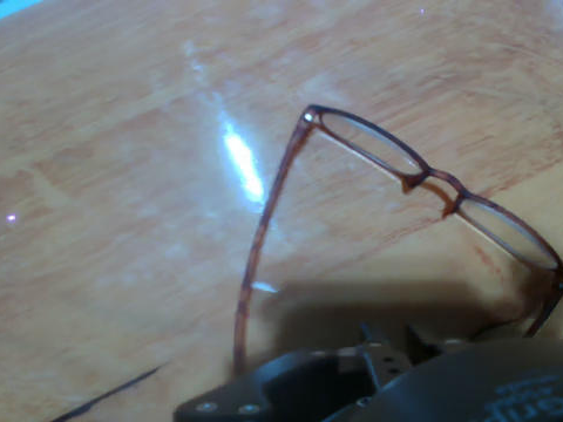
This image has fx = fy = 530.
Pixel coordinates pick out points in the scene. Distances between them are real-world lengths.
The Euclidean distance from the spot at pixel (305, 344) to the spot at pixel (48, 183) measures 13 cm.
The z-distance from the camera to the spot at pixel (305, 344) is 23 cm.
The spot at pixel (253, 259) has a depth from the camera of 24 cm.
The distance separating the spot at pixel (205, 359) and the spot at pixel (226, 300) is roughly 3 cm.
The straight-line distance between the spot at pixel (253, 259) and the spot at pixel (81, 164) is 9 cm.
